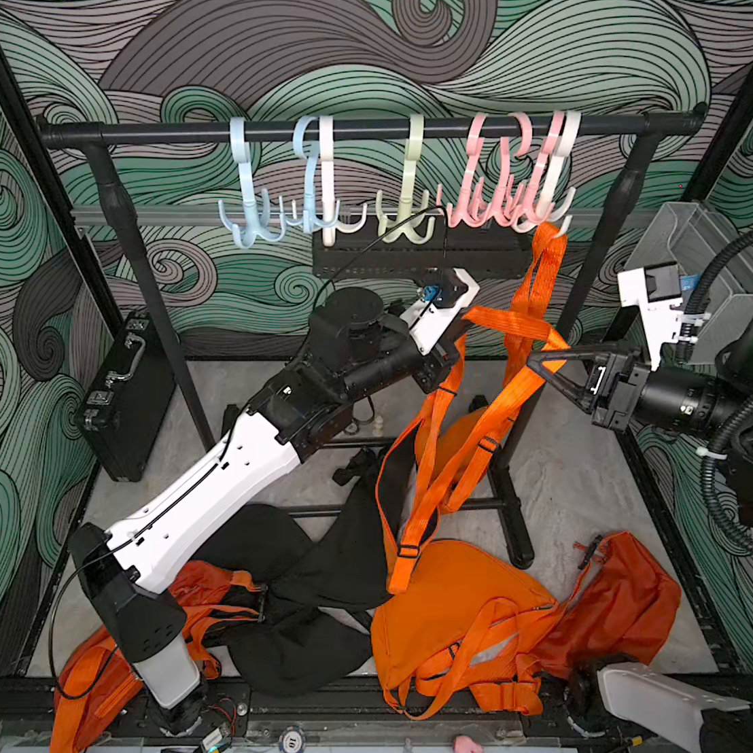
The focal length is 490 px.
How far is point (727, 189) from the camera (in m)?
0.88
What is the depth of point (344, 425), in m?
0.51
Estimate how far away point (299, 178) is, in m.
0.96
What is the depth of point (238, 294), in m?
1.15
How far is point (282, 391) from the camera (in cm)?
49.5
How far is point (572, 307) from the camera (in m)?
0.69
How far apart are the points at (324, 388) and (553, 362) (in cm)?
23.2
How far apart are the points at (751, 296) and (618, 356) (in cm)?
54.8
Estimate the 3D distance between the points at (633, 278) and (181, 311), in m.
1.00
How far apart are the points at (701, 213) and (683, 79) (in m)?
0.23
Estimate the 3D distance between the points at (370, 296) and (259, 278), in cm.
69.3
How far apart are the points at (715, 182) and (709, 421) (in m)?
0.73
